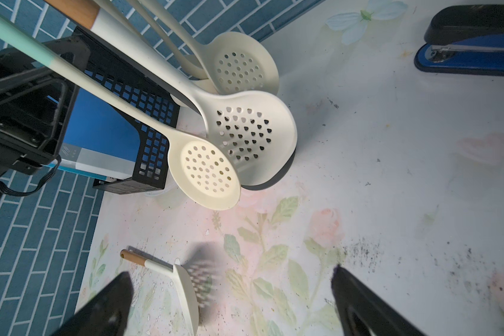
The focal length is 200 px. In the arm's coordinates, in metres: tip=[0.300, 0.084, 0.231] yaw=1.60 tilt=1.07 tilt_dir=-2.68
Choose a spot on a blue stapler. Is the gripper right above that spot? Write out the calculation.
Blue stapler: at (456, 28)
Spot straight below the gripper: (336, 273)
Gap right in the picture ≈ 0.173 m
Gap up in the picture ≈ 0.217 m
Picture right, in the arm's axes = (cos(yaw), sin(yaw)) = (cos(1.60), sin(1.60)) = (-0.029, 1.000)
Picture up, in the arm's axes = (-sin(yaw), cos(yaw)) = (-1.000, -0.029)
Move = gap right · picture right + gap up · picture up = 0.173 · (-0.029, 1.000) + 0.217 · (-1.000, -0.029) = (-0.222, 0.167) m
New position = tip + move = (0.300, 0.084) + (-0.222, 0.167) = (0.078, 0.251) m
Distance to move = √((-0.222)² + 0.167²) = 0.278 m
Lined up (within 0.02 m)? 0.278 ≥ 0.02, so no
